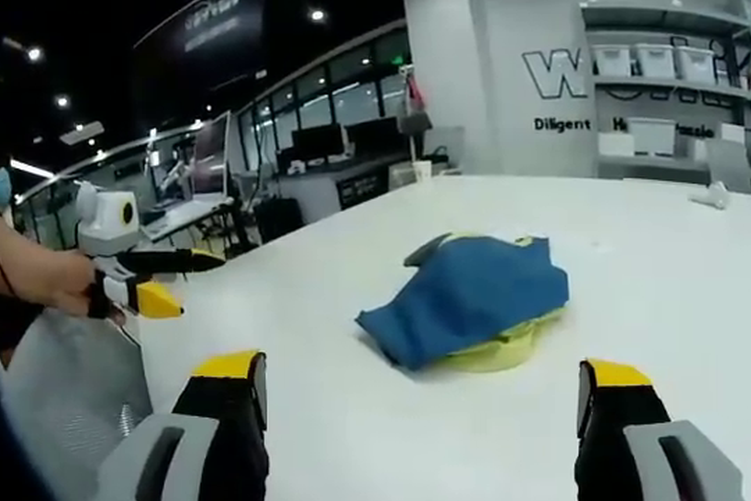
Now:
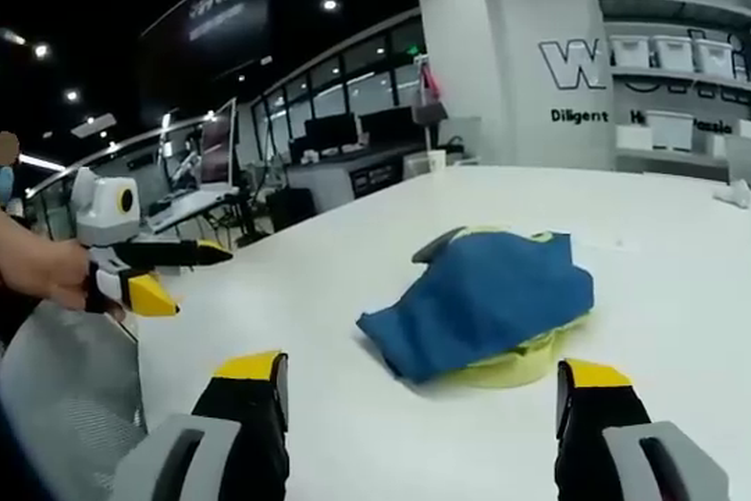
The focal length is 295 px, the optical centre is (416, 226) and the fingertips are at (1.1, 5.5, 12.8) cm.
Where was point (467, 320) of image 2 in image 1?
[456, 315]
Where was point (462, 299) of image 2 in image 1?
[451, 297]
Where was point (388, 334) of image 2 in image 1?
[385, 329]
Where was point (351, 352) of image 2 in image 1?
[350, 346]
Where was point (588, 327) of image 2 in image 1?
[565, 319]
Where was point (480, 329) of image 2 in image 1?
[467, 322]
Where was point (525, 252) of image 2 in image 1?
[507, 255]
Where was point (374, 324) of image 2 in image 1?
[372, 320]
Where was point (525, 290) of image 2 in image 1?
[506, 287]
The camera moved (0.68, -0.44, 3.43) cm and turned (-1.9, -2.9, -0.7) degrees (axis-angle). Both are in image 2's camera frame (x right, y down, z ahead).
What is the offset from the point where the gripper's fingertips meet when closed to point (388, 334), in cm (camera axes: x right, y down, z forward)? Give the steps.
Match in image 1: (385, 329)
Lens distortion: small
With the camera's turn undone = (385, 329) rotated by (1.9, 2.9, 0.7) degrees = (399, 317)
Shift in y = 317 - 334 = -17 px
Pixels from centre = 317 - 226 = 91 px
Depth = (focal length · move down - pixels from centre · move ahead) / shift = (295 · (-0.44) - 91 · 3.43) / (-17) = (-129.8 - 312.13) / (-17) = -441.93 / (-17) = 26.0 cm
Right of the camera ≈ -2.6 cm
Down from the camera ≈ 10.0 cm
Offset = (right, down, depth) - fingertips = (-2.6, 10.0, 26.0) - (1.1, 5.5, 12.8) = (-3.7, 4.5, 13.2) cm
Would closing now pinch that exact spot? no
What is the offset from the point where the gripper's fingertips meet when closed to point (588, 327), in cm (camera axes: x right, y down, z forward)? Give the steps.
Match in image 1: (565, 319)
Lens distortion: too large to triangulate
Estimated depth ≈ 24.3 cm
Right of the camera ≈ 17.0 cm
Down from the camera ≈ 9.9 cm
Offset = (right, down, depth) - fingertips = (17.0, 9.9, 24.3) - (1.1, 5.5, 12.8) = (15.9, 4.4, 11.5) cm
Would closing now pinch that exact spot? no
